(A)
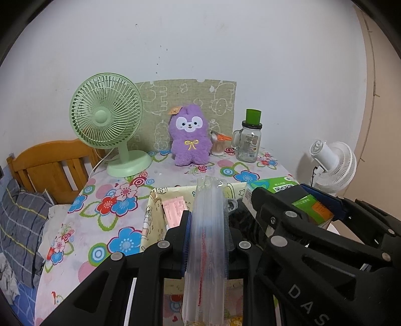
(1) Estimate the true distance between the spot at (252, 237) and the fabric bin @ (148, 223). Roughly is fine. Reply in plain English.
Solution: About 15 centimeters, straight-line.
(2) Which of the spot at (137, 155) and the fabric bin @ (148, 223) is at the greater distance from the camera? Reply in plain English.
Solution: Probably the spot at (137, 155).
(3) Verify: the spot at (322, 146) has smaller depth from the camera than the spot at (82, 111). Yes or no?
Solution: No.
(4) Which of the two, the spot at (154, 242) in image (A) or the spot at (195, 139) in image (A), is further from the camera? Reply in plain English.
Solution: That's the spot at (195, 139) in image (A).
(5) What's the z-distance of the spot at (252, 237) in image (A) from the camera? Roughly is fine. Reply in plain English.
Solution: 20 centimeters or so.
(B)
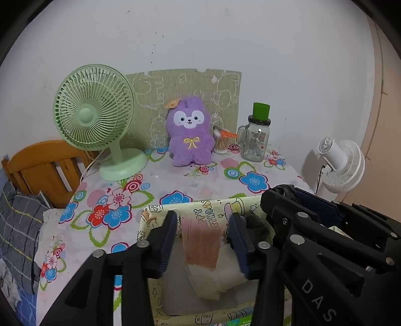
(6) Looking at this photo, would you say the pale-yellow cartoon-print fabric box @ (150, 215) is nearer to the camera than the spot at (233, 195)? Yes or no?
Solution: Yes.
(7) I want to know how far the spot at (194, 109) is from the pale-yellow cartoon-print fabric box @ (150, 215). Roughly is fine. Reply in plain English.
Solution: My estimate is 36 centimeters.
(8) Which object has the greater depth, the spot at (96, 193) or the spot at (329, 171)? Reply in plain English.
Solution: The farther one is the spot at (329, 171).
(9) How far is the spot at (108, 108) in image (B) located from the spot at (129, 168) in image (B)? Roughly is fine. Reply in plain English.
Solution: Around 20 centimeters, point to point.
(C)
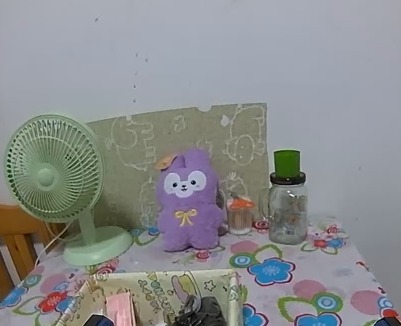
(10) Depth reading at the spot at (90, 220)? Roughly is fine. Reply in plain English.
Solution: The camera is 67 centimeters from the spot at (90, 220).
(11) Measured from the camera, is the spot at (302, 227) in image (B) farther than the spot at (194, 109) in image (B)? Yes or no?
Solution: No.
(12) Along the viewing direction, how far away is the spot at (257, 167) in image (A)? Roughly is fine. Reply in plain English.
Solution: Estimated at 52 centimeters.
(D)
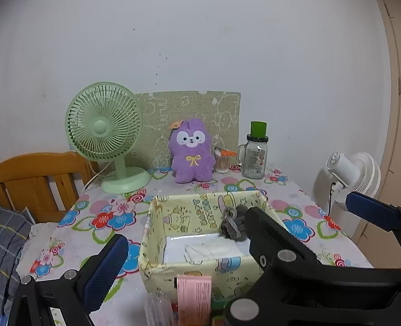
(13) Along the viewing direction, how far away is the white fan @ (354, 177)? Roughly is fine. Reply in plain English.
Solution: 59 centimeters, roughly.
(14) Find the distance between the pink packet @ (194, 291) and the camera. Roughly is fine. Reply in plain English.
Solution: Estimated at 17 centimeters.
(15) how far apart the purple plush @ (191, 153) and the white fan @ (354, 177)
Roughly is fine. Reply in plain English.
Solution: Somewhere around 70 centimeters.
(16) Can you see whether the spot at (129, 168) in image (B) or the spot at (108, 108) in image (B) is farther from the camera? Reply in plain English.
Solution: My answer is the spot at (129, 168) in image (B).
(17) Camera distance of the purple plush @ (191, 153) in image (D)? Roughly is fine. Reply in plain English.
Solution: 57 centimeters.
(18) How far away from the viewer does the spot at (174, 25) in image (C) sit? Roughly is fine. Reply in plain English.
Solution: About 68 centimeters from the camera.
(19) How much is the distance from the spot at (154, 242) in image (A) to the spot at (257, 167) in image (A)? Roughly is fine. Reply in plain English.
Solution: Looks like 43 centimeters.
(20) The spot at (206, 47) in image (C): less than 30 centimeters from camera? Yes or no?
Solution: No.
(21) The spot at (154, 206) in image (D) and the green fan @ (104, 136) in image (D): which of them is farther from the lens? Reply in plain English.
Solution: The green fan @ (104, 136) in image (D).
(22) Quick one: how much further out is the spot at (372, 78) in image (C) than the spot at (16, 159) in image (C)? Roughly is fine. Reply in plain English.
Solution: My estimate is 11 centimeters.
